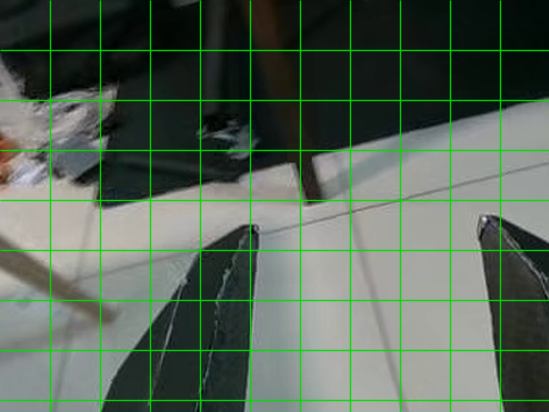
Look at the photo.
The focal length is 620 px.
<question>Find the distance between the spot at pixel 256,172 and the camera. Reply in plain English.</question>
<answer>It's roughly 1.28 meters from the lens.</answer>
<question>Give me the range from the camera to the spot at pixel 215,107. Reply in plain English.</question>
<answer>1.25 meters, roughly.</answer>
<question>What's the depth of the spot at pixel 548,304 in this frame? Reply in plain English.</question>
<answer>Around 0.08 meters.</answer>
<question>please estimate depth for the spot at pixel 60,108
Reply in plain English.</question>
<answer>Its depth is about 1.58 meters.</answer>
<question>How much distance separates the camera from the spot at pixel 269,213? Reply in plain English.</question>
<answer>Roughly 1.20 meters from the viewpoint.</answer>
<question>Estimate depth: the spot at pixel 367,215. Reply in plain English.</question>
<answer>The camera is 1.14 meters from the spot at pixel 367,215.</answer>
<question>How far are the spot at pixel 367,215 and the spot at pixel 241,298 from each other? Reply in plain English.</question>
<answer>Roughly 1.05 meters in a straight line.</answer>
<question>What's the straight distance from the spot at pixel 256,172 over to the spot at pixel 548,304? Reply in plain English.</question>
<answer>Around 1.21 meters.</answer>
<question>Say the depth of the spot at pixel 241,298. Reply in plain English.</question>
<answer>Somewhere near 0.10 meters.</answer>
